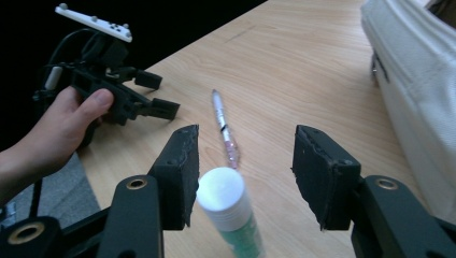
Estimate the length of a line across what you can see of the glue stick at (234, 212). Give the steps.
Actual size ≈ 2.3 cm
Edge pixels: (211, 220), (251, 208)
Apparent size = √((251 - 211)² + (220 - 208)²) = 42 px
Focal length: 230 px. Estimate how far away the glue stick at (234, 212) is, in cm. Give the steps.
Distance from the camera = focal length · actual size / apparent size = 230 · 2.3 / 42 = 12.6 cm
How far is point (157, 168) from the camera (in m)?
0.070
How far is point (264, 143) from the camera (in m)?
0.257
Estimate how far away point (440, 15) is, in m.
0.234
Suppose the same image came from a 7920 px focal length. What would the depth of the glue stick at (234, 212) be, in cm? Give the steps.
Distance from the camera = focal length · actual size / apparent size = 7920 · 2.3 / 42 = 433.7 cm
